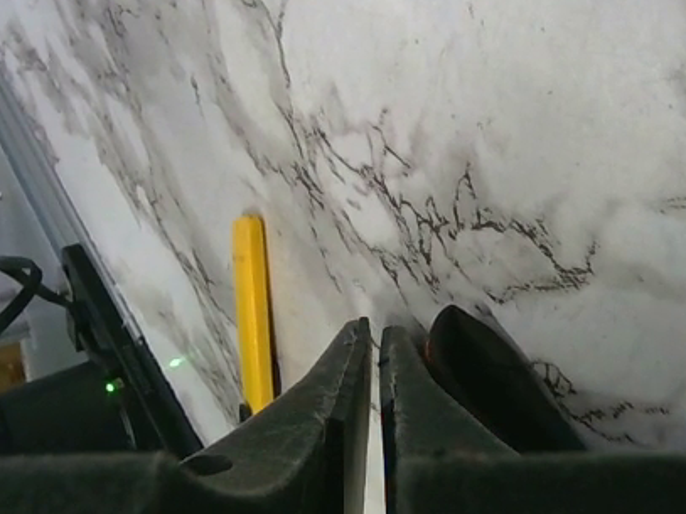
Less than 20 cm from the camera: is that where point <154, 413> is?
Options: Yes | No
No
Less than 20 cm from the camera: is that where point <464, 90> is?
Options: Yes | No
Yes
Less than 20 cm from the camera: is that where point <381, 85> is?
Options: No | Yes
Yes
Less than 40 cm from the camera: is that where point <166, 167> is?
Options: Yes | No
Yes
Less than 5 cm from the camera: is that where point <538, 331> is?
Options: No | Yes
No
Less than 20 cm from the camera: is that where point <80, 263> is?
Options: No | Yes
No
Give me the range from the camera to point <324, 393>.
Options: 5.5 cm | 10.1 cm
10.1 cm
